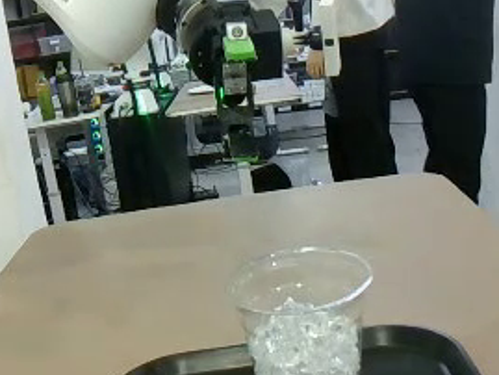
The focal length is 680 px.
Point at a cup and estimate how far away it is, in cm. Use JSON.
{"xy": [305, 344], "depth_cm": 37.2}
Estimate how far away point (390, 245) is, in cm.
68.6
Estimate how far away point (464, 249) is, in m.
0.641
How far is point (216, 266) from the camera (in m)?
0.714
